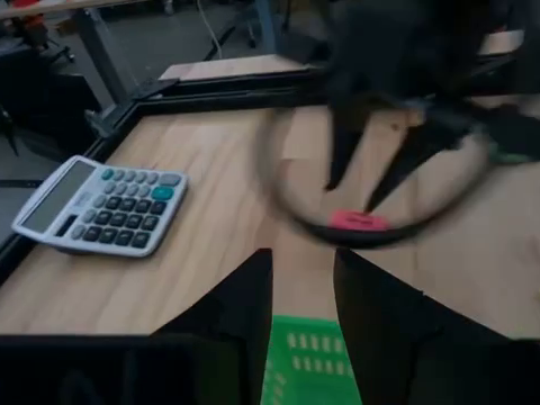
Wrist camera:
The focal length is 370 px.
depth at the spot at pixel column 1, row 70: 69in
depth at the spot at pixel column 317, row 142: 17in
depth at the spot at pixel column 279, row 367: 9in
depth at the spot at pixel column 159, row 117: 22in
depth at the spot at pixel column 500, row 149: 8in
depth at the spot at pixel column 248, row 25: 123in
